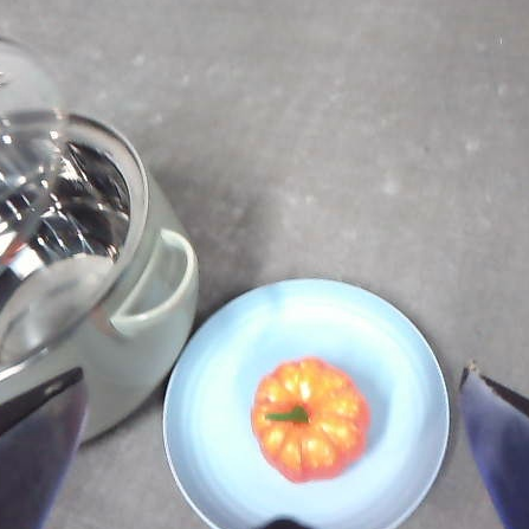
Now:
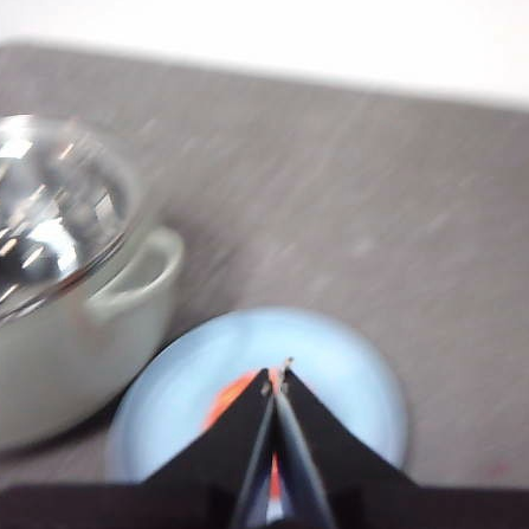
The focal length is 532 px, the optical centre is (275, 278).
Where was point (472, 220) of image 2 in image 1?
[509, 142]
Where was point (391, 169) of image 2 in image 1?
[414, 85]
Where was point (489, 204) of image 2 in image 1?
[527, 118]
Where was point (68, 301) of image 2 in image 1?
[89, 328]
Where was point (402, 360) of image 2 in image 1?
[441, 319]
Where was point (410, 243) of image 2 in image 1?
[441, 178]
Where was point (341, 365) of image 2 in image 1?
[377, 332]
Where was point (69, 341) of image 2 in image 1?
[98, 362]
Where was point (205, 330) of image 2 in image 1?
[233, 310]
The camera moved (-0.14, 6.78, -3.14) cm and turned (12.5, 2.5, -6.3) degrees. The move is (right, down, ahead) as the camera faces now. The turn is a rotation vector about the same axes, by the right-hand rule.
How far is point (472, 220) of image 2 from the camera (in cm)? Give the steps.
Match in image 1: (509, 142)
Lens distortion: small
With the camera's turn undone = (509, 142) rotated by (-12.5, -2.5, 6.3) degrees = (483, 286)
Parallax in y = 286 − 220 = 66 px
Pixels from centre = 286 − 278 = 8 px
Depth = (focal length × move down − pixels from centre × move ahead) / parallax = (532 × 6.78 − 8 × (-3.14)) / 66 = (3606.96 − (-25.12)) / 66 = 3632.08 / 66 = 55.0 cm
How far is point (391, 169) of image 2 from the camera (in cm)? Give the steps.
Match in image 1: (414, 85)
Lens distortion: small
With the camera's turn undone = (414, 85) rotated by (-12.5, -2.5, 6.3) degrees = (396, 224)
Parallax in y = 224 − 169 = 55 px
Pixels from centre = 224 − 278 = -54 px
Depth = (focal length × move down − pixels from centre × move ahead) / parallax = (532 × 6.78 − (-54) × (-3.14)) / 55 = (3606.96 − 169.56) / 55 = 3437.4 / 55 = 62.5 cm
